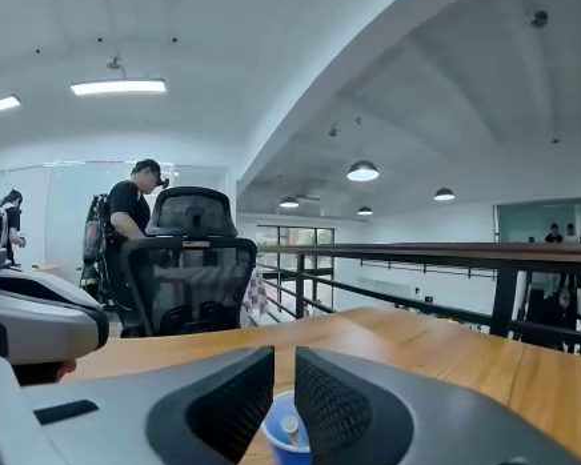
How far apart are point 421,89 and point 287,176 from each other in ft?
13.69

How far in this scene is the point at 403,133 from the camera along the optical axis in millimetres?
4043

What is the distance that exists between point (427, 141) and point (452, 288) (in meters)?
4.32

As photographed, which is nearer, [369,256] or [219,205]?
[219,205]

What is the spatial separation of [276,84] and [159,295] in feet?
7.61

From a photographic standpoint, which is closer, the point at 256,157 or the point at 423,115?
the point at 256,157

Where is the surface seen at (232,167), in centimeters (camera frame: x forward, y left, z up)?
(347.2, 102.3, 117.6)

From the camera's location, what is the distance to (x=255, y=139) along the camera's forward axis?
2.67 m

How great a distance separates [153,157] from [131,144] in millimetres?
470

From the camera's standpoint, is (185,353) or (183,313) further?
(183,313)

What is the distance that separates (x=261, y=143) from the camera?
236.5 centimetres

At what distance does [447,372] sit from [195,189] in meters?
0.90

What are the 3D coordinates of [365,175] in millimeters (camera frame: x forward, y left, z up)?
(3185, -1231, 956)

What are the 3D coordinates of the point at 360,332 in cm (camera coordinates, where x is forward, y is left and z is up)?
(48.4, -19.0, -26.5)

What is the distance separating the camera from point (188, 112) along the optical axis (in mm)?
3061

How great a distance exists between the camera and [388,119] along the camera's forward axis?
11.857 feet

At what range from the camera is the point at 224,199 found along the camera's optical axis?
80.0 centimetres

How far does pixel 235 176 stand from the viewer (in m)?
3.50

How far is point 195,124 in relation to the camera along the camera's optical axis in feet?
10.32

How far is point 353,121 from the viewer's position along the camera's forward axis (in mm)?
3761

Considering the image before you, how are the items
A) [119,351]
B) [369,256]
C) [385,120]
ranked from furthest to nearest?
1. [385,120]
2. [369,256]
3. [119,351]

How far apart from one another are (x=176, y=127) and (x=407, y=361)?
13.236 ft

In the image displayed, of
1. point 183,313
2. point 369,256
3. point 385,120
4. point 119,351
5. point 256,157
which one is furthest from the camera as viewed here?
point 385,120
